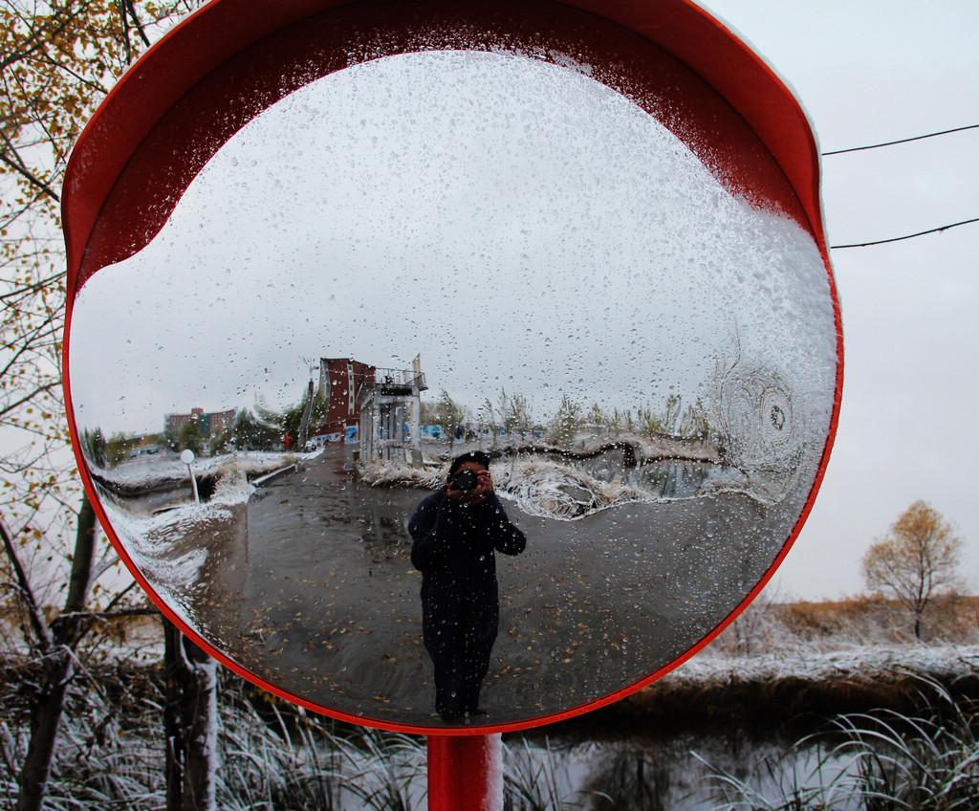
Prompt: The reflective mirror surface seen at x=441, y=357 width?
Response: My estimate is 30.7 inches.

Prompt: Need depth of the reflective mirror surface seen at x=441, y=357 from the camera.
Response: Maybe 50.0 inches.

